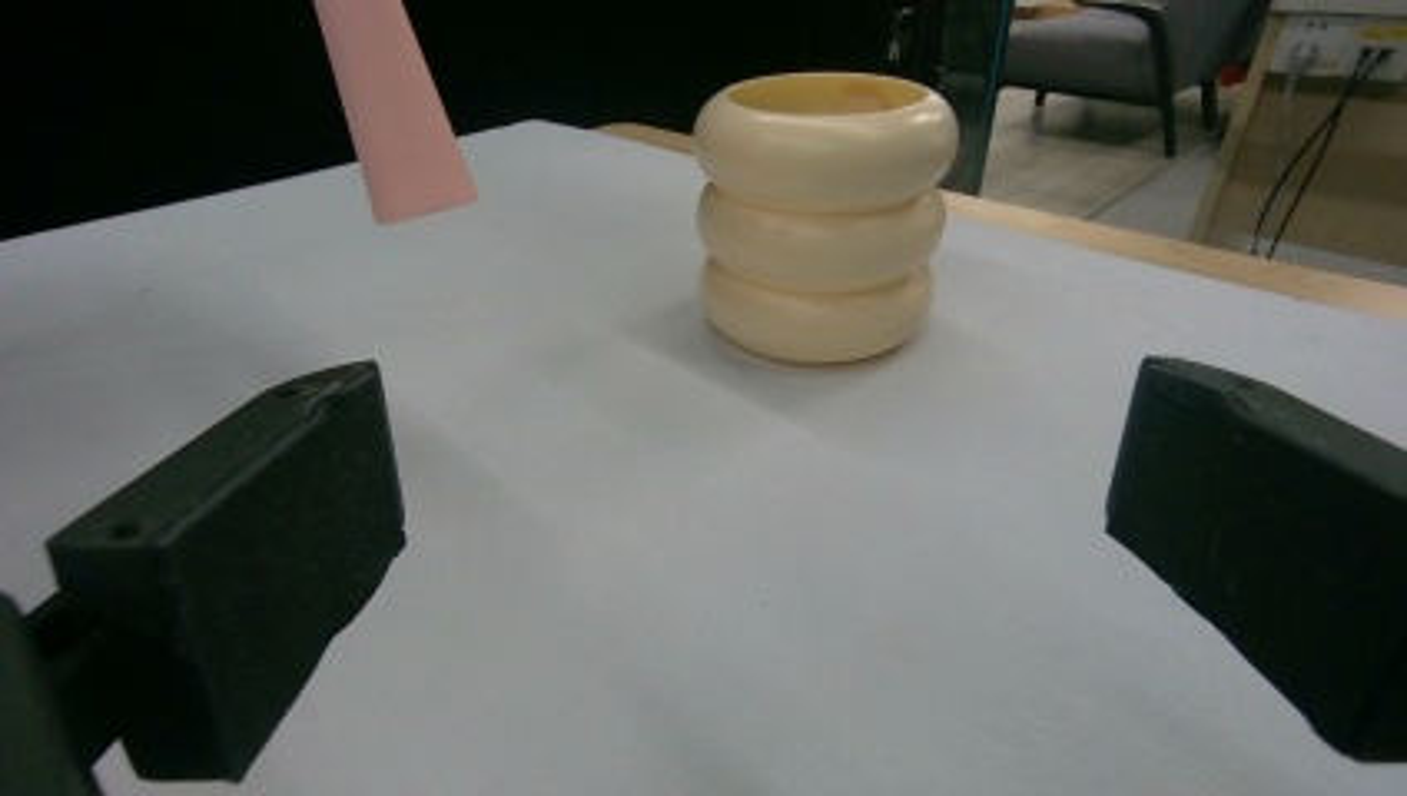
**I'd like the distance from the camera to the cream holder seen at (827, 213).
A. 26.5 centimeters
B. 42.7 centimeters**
A

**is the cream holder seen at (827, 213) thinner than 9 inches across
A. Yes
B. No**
A

